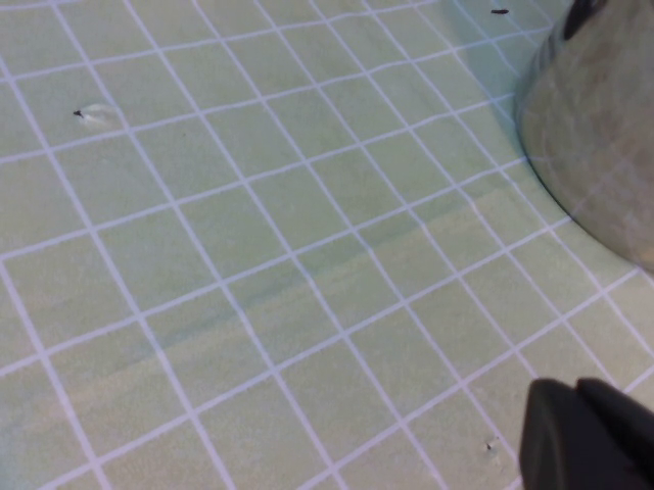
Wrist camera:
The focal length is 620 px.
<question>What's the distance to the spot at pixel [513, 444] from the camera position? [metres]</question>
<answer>0.289 m</answer>
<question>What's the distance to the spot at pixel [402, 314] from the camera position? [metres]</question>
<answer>0.306 m</answer>
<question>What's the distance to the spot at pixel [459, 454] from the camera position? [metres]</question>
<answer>0.278 m</answer>
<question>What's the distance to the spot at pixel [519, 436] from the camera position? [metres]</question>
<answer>0.291 m</answer>
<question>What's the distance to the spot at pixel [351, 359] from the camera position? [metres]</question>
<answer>0.286 m</answer>
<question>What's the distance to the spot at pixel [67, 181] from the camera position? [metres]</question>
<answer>0.285 m</answer>
